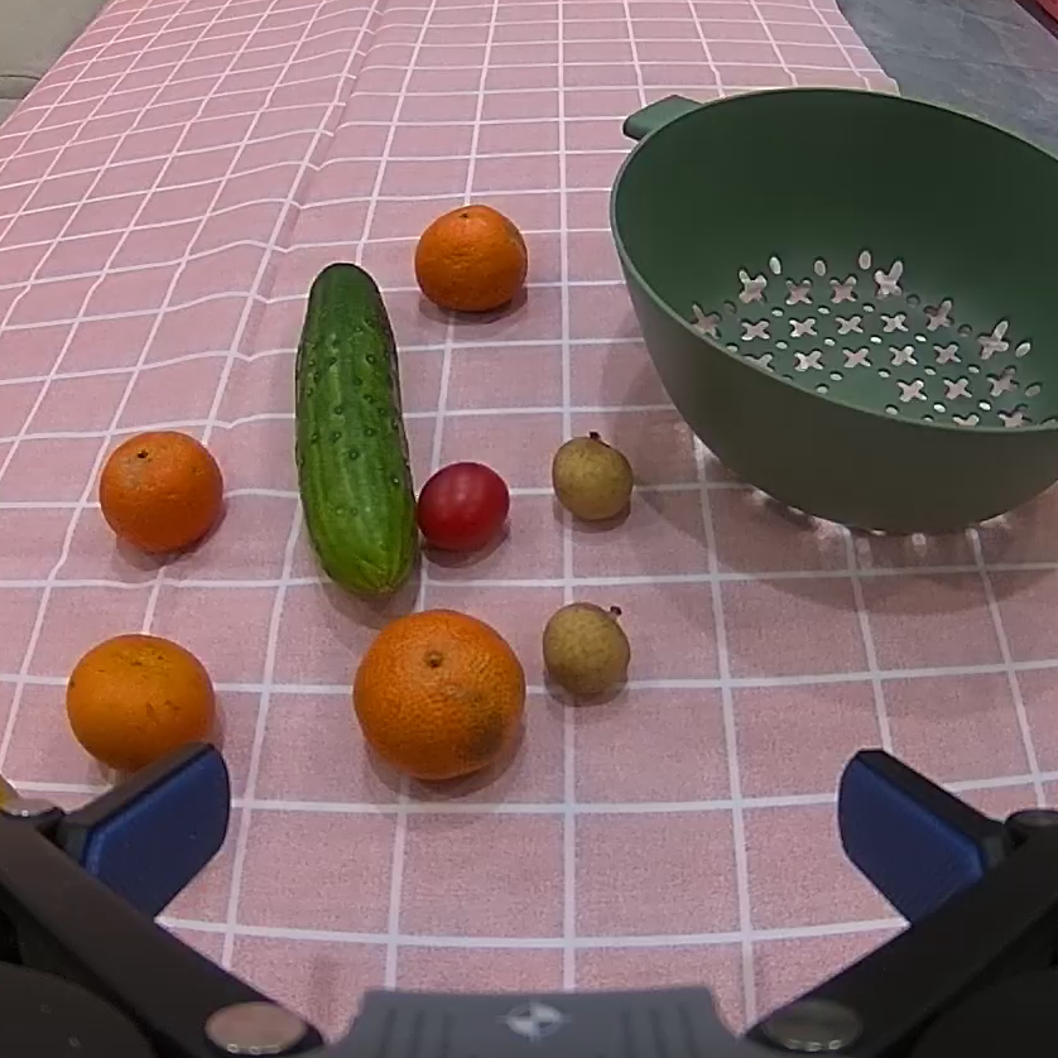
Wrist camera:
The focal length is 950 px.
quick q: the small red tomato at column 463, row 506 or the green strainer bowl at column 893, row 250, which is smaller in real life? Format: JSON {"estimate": "small red tomato"}
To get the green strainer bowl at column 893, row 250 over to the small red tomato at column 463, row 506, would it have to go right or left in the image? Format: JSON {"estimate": "left"}
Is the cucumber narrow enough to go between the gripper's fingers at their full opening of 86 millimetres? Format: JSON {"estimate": true}
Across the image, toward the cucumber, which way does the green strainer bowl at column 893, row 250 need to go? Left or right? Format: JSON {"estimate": "left"}
